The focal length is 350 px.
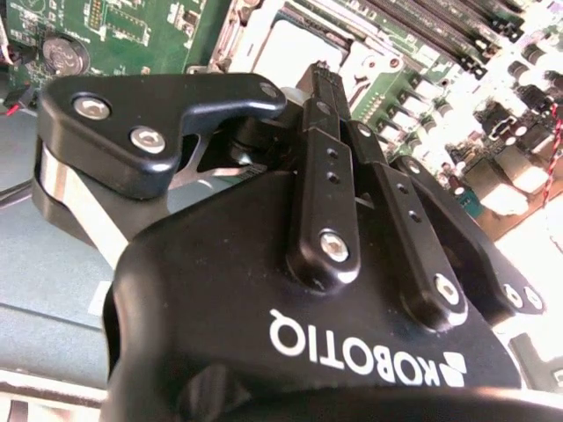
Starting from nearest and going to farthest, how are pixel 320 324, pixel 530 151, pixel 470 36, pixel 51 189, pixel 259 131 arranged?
pixel 320 324 → pixel 51 189 → pixel 259 131 → pixel 470 36 → pixel 530 151

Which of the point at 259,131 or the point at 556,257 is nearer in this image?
the point at 259,131

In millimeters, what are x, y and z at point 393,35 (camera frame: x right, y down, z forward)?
(58, -89, 177)

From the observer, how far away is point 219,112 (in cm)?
9.3

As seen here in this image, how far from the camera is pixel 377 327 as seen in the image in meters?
0.06

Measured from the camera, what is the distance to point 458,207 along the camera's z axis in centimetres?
10.6

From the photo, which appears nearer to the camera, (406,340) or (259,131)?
(406,340)

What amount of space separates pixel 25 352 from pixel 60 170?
0.09 metres

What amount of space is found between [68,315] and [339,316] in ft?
0.42

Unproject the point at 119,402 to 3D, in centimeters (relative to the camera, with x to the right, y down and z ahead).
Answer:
(-2.2, 2.6, 4.7)

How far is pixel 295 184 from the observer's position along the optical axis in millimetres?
82

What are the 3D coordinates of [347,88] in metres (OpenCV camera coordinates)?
(0.036, -0.067, 0.191)

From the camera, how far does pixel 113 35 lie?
182 millimetres

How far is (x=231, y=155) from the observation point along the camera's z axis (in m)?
0.11

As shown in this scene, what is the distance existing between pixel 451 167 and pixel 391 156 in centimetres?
4.3

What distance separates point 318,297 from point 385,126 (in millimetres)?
168

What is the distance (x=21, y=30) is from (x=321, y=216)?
20.7 cm

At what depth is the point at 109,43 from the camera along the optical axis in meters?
0.18

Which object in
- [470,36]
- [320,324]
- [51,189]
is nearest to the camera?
[320,324]

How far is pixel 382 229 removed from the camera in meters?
0.08

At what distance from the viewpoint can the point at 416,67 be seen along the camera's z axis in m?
0.19

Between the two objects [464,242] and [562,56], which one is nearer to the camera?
[464,242]

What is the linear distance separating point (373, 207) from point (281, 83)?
122 mm
